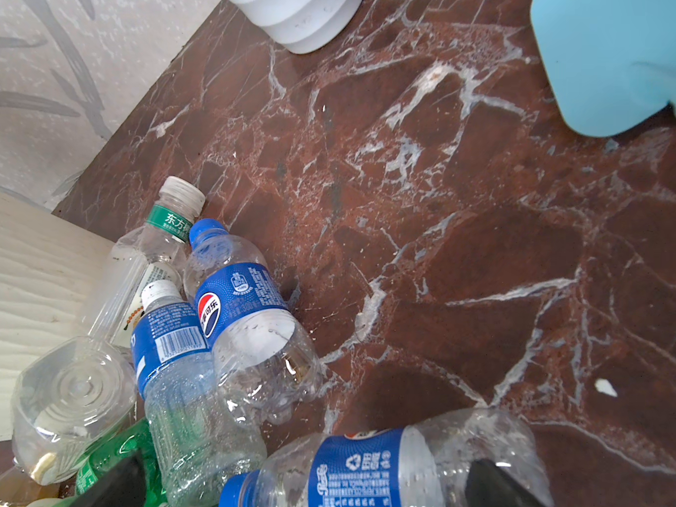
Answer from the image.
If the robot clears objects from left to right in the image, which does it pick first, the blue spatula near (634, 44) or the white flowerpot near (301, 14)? the white flowerpot
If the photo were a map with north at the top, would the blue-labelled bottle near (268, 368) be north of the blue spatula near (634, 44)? no
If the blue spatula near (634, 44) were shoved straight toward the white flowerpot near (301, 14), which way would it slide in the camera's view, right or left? left
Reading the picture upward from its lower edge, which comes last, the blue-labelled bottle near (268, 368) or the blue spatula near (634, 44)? the blue spatula
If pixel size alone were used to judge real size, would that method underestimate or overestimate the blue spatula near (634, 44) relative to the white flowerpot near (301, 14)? overestimate
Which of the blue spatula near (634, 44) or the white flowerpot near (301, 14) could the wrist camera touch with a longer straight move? the white flowerpot
